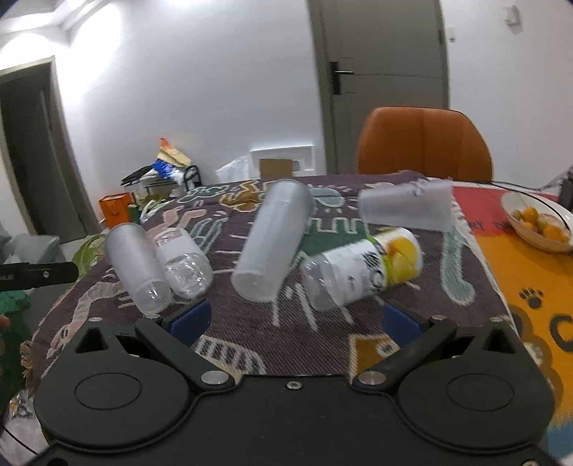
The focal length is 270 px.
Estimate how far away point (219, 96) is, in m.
1.68
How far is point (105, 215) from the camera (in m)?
2.30
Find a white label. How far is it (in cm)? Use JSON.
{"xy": [359, 264], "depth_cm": 26.3}
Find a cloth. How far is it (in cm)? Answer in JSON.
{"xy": [279, 337], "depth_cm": 26.5}
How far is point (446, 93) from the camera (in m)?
1.40
